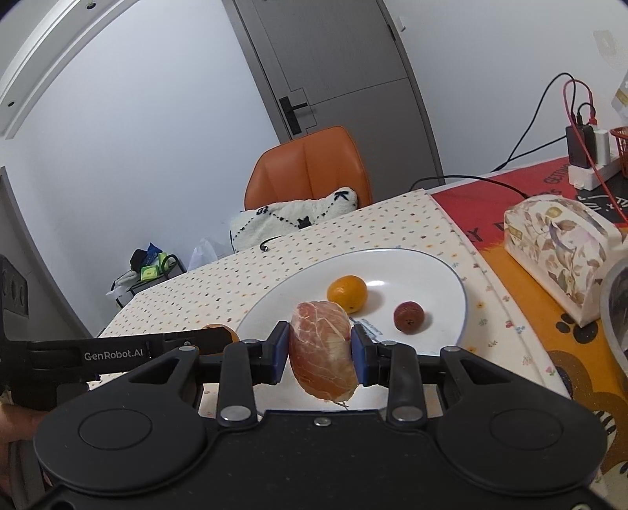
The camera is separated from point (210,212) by 185 centimetres.
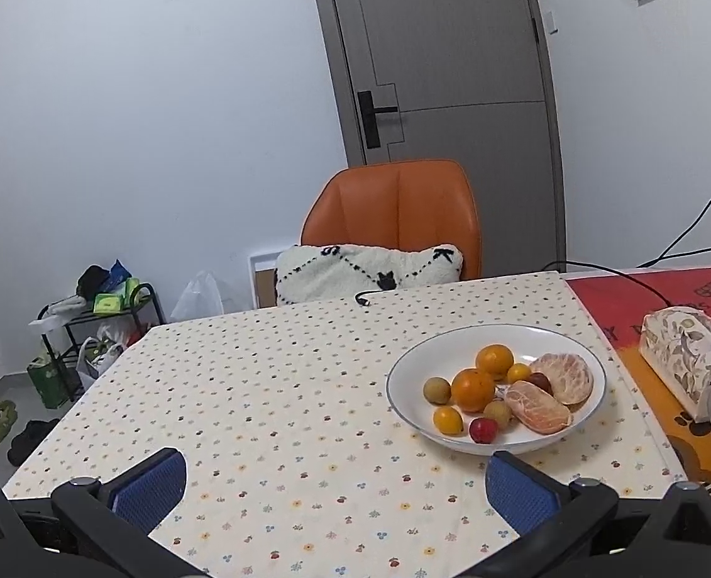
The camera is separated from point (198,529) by 34 centimetres.
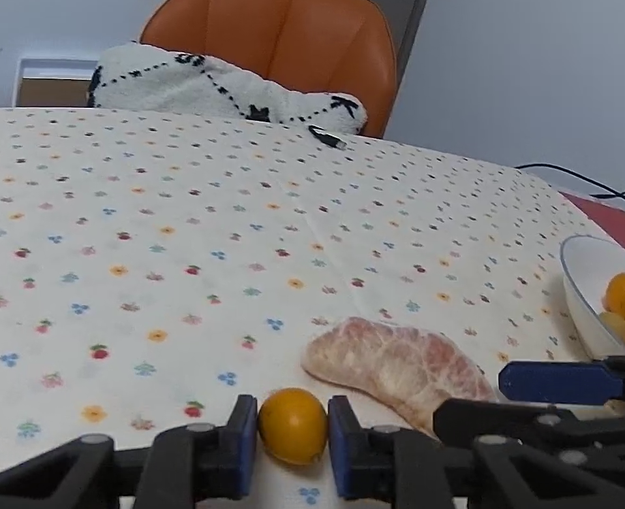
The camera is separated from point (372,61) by 84 centimetres.
